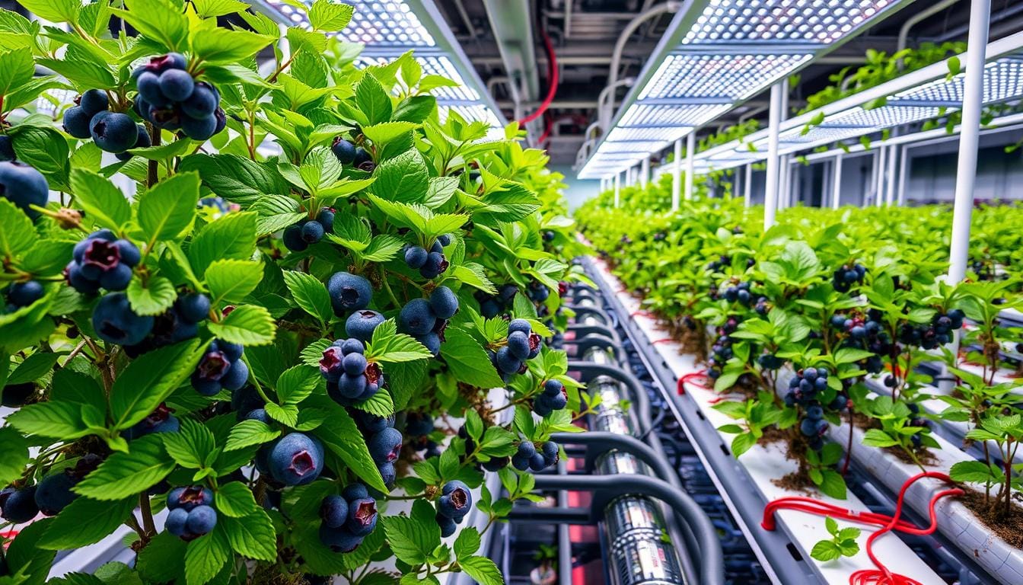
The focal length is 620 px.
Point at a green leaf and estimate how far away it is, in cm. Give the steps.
Pixel: (128, 471)
Endpoints: (81, 493), (166, 452)
Size in the image = √((166 - 81)² + (493 - 452)²) = 94 px
True size ≈ 4.0 cm
Distance = focal length × true size / size in the image = 620 × 4.0 / 94 = 26.4 cm
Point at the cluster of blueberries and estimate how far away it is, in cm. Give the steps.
Pixel: (177, 98)
Endpoints: (136, 68), (220, 130)
Size in the image = √((220 - 136)² + (130 - 68)²) = 104 px
True size ≈ 4.5 cm
Distance = focal length × true size / size in the image = 620 × 4.5 / 104 = 26.8 cm
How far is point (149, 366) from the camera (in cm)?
26.2
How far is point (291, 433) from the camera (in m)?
0.29
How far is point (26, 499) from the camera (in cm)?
30.7
